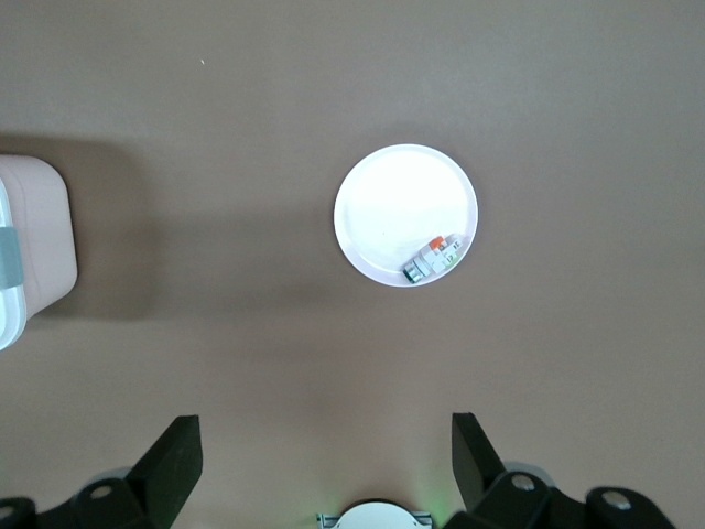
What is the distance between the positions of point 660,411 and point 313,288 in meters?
0.544

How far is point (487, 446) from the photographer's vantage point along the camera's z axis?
0.404 feet

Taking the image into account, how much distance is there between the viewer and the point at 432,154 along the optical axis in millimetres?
535

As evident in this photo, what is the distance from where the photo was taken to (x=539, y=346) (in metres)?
0.606

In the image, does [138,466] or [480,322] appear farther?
[480,322]

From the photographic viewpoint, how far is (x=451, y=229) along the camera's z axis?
0.564 metres

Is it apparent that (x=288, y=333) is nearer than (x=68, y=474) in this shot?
Yes

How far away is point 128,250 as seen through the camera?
0.594 m

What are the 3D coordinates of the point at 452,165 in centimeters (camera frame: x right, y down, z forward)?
(12.2, -12.6, 53.5)

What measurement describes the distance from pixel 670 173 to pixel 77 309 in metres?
0.832

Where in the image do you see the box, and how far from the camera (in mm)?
(33,248), 491 mm

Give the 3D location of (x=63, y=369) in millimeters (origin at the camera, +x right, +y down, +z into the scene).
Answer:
(-448, 159, 648)

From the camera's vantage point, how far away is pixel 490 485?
111 millimetres

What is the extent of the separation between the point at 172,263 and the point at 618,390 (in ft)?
2.197

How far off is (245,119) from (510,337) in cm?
46.7

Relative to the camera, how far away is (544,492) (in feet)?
0.329

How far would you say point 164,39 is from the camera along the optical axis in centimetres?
52.0

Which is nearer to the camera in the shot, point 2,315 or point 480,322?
point 2,315
